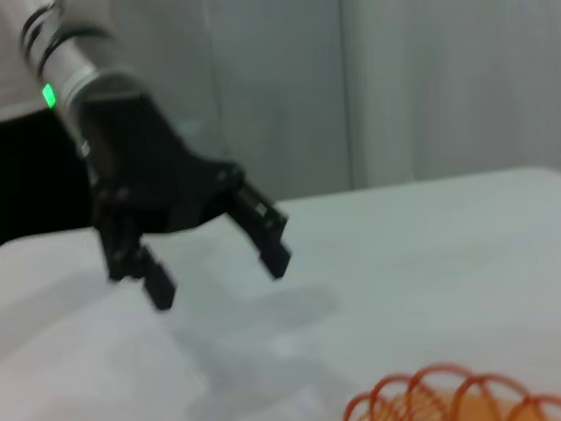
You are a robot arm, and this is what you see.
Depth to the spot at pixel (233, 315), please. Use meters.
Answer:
0.584 m or so.
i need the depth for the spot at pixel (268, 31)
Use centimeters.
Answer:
Roughly 143.9 cm.
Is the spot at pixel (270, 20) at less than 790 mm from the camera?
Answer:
no
